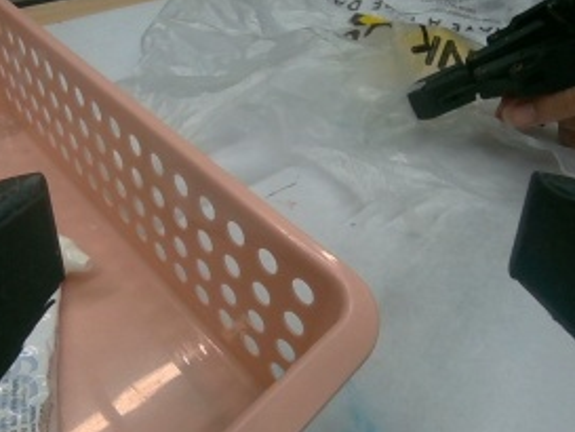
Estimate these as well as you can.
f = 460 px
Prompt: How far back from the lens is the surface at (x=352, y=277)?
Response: ~4.9 inches.

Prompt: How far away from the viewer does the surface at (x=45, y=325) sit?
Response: ~7.0 inches.

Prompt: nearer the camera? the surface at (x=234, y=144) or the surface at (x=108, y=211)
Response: The surface at (x=108, y=211).

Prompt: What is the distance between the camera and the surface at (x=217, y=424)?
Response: ~6.7 inches.

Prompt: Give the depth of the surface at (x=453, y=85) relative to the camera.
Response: ~11.8 inches.

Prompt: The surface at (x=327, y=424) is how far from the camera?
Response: ~7.0 inches.

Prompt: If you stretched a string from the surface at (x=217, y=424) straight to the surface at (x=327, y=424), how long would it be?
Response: ~1.7 inches.

